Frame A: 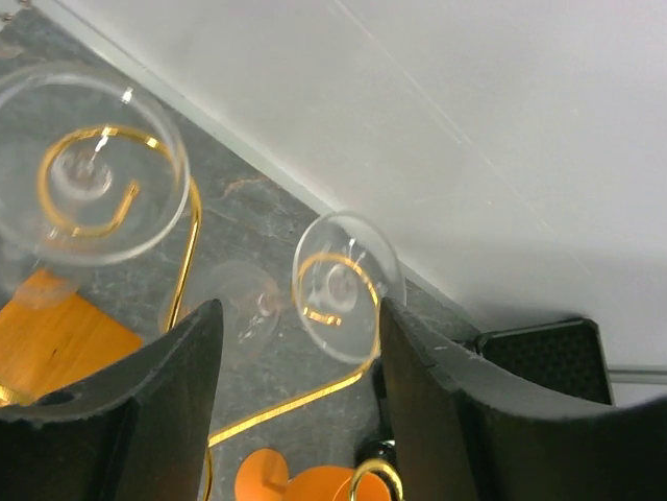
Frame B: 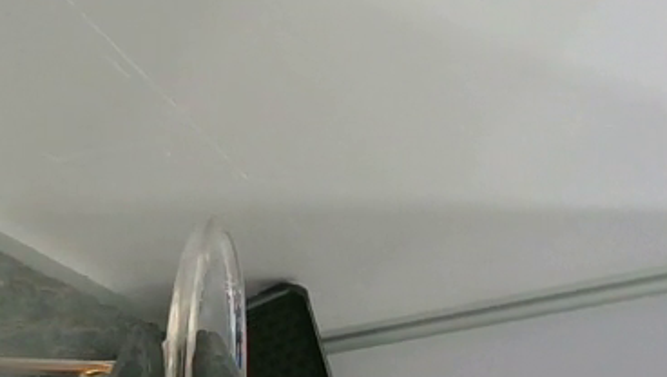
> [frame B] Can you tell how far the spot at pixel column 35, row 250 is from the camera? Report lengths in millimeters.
762
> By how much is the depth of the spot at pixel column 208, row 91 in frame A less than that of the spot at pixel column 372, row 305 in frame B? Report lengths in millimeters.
547
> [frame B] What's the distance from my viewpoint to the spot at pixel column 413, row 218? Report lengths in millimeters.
859
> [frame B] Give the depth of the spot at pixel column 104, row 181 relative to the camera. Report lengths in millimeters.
689
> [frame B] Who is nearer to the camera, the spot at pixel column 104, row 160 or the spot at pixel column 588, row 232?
spot at pixel column 104, row 160
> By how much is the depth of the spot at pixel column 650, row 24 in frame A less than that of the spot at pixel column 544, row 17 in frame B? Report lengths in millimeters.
222
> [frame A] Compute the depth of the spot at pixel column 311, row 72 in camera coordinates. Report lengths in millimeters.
482
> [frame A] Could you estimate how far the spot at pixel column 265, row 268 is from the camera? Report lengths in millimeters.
583
